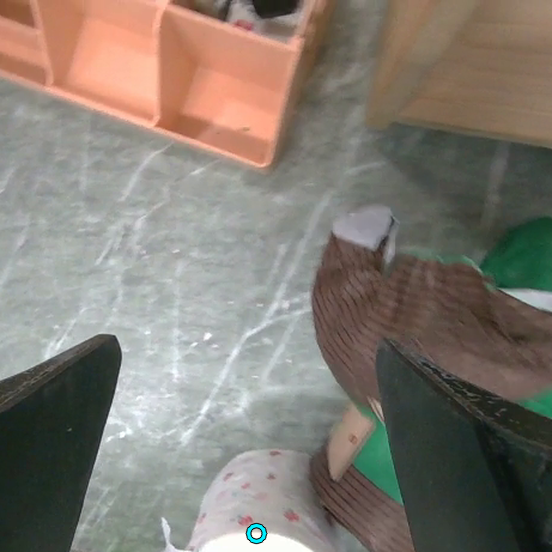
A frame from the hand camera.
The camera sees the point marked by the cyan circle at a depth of 26.6cm.
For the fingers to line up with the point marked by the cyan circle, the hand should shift 0.5cm left.
